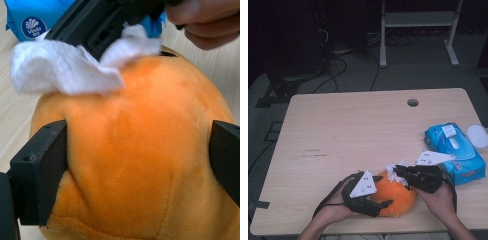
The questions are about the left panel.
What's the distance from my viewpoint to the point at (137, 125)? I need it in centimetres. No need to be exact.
10 centimetres
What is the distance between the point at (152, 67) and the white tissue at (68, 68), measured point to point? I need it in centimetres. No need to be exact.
4 centimetres
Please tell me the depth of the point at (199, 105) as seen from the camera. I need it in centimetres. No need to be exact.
9 centimetres
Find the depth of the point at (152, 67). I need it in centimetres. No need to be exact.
11 centimetres
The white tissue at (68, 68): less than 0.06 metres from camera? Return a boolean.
false
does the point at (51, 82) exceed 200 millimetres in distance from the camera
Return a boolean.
false
